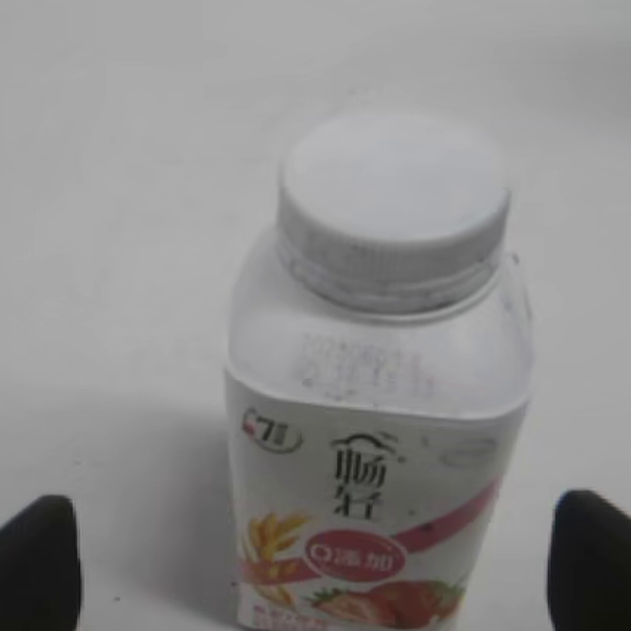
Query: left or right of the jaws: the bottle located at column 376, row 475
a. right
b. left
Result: a
